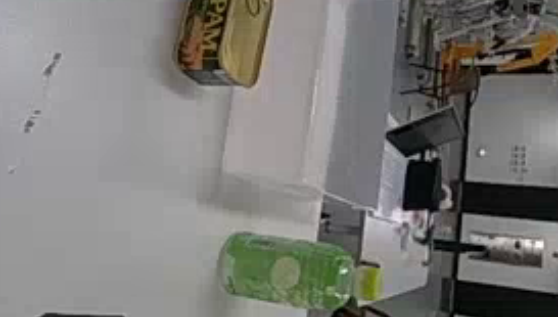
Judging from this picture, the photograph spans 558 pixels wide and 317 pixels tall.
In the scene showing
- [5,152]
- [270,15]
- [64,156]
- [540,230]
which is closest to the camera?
[5,152]

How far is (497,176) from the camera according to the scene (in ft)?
23.637

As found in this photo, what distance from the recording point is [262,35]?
395 millimetres

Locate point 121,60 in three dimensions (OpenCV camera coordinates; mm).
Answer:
(-108, -69, 325)

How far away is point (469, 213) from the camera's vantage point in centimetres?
740.3

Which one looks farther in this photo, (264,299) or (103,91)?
(264,299)

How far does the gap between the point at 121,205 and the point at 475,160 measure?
309.79 inches

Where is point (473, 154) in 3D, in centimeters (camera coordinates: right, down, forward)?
(339.3, -6.9, 737.4)

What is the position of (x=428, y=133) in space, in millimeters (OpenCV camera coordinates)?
(486, -80, 1394)

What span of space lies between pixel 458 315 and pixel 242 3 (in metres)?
8.353

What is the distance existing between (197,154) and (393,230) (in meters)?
1.226

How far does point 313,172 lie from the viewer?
2.054ft

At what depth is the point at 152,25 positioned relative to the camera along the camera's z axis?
1.142ft

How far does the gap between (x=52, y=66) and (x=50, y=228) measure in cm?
9.7

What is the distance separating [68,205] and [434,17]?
5154mm

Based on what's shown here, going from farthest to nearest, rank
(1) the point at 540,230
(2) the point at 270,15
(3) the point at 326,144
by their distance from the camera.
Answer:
(1) the point at 540,230 → (3) the point at 326,144 → (2) the point at 270,15

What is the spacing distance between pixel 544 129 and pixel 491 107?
0.942 m

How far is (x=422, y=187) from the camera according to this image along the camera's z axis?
1.599 metres

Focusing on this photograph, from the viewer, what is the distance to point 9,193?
0.869ft

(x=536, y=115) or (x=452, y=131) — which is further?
(x=536, y=115)

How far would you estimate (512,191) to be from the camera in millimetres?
7107

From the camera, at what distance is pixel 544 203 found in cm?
688.7

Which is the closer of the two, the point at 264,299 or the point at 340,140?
the point at 264,299
